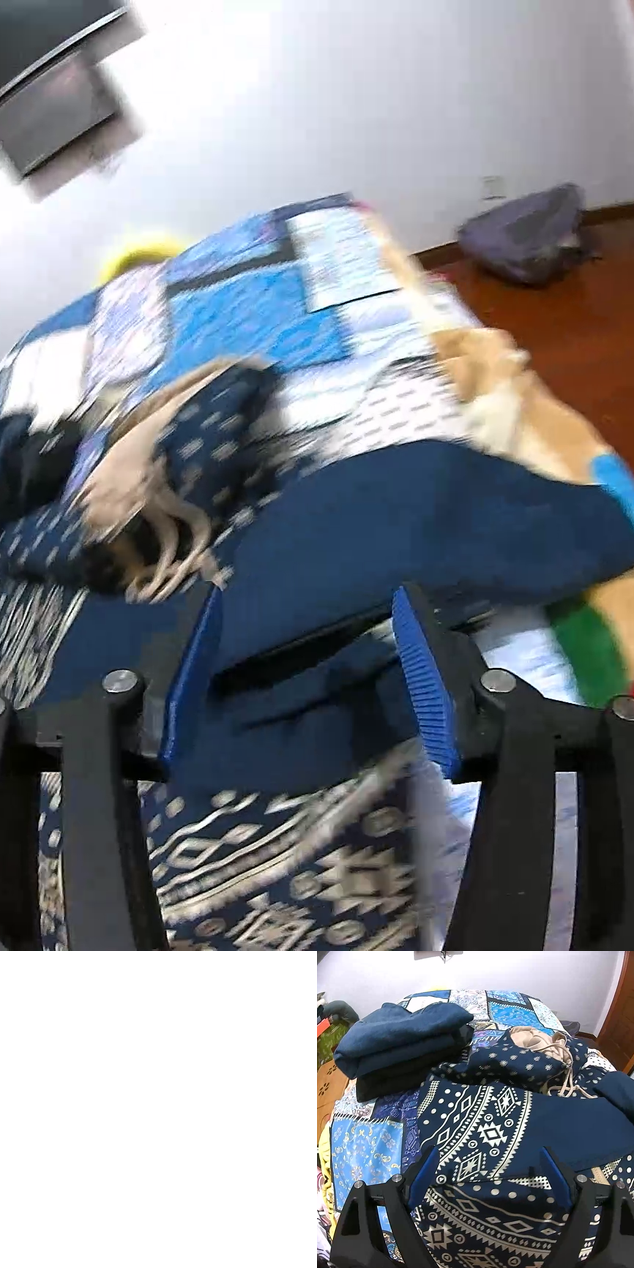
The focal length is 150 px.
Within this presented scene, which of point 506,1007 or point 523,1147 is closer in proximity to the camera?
point 523,1147

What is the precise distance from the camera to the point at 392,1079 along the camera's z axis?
24.6 centimetres

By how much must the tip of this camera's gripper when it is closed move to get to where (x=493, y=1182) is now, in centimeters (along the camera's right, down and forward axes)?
(0.6, 4.5, 1.7)

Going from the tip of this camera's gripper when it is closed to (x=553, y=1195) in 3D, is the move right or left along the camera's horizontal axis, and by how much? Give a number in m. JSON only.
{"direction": "right", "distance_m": 0.065}

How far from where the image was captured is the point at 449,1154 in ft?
0.584

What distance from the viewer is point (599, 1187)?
0.175ft

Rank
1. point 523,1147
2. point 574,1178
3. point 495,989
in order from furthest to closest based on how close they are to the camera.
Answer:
point 495,989 > point 523,1147 > point 574,1178

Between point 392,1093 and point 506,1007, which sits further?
point 506,1007

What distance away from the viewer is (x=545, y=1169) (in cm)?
9.1

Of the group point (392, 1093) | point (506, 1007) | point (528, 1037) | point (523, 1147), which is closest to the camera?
point (523, 1147)

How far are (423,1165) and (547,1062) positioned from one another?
215 millimetres

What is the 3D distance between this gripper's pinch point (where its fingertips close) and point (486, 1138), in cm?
6.0

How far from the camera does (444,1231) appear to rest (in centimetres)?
12.0

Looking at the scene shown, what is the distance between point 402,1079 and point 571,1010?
6.387 feet

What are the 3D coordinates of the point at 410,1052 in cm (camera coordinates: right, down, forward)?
(-10.6, -9.1, 21.3)

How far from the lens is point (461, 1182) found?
0.154 meters

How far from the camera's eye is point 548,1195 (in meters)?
0.122

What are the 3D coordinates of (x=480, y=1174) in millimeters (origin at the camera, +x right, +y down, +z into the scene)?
(5, 72, 154)

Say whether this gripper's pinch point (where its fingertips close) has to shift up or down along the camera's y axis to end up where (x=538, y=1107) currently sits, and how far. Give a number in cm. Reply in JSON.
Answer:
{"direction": "up", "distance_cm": 3.7}

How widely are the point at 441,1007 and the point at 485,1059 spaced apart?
130 mm

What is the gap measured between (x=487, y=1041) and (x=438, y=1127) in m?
0.229

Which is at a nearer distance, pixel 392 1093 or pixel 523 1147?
pixel 523 1147

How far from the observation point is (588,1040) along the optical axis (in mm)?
1470

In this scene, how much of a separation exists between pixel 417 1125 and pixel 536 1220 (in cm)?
19.2

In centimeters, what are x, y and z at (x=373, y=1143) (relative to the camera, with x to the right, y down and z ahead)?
(-18.2, 5.9, 21.5)

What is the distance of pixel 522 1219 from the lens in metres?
0.113

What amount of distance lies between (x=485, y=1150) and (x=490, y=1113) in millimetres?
55
